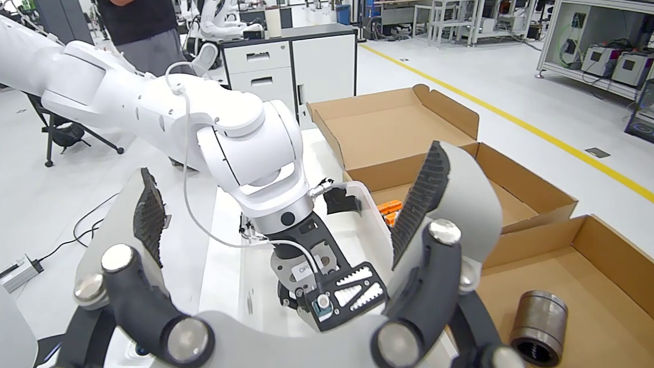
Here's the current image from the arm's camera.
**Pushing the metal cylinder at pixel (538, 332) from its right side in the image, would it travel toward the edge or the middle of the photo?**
The middle.

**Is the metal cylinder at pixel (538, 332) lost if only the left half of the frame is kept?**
Yes.

